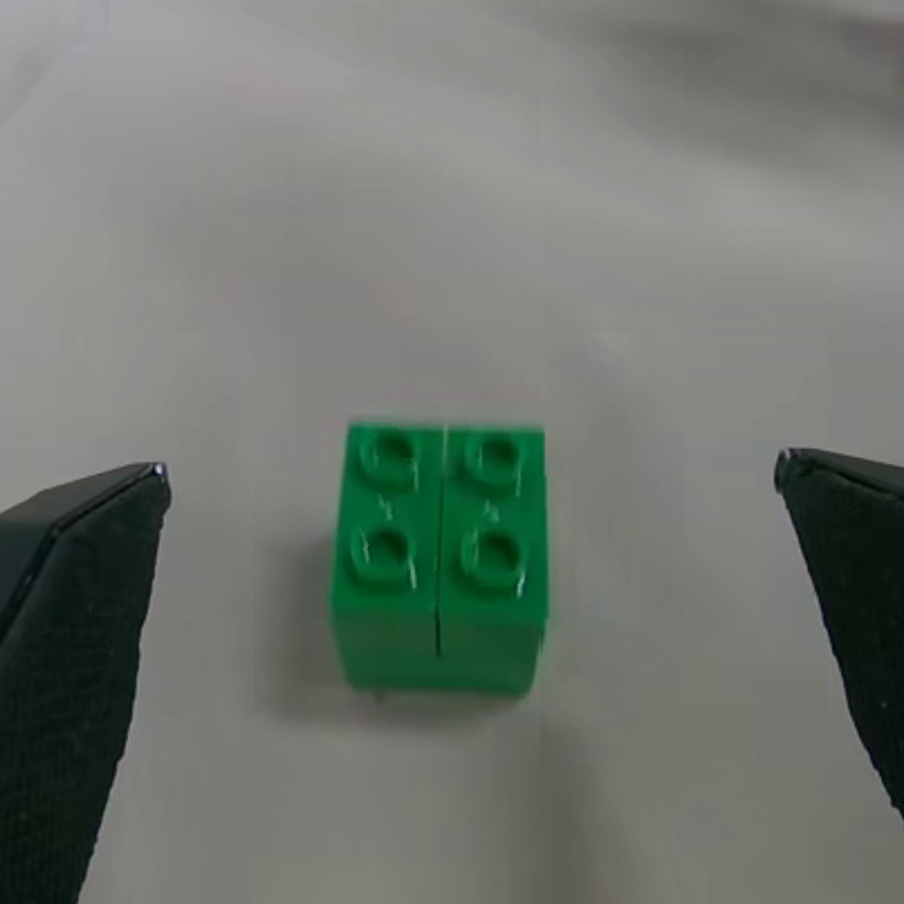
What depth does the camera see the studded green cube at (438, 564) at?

5.2 inches

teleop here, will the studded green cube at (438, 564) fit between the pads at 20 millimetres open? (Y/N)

N

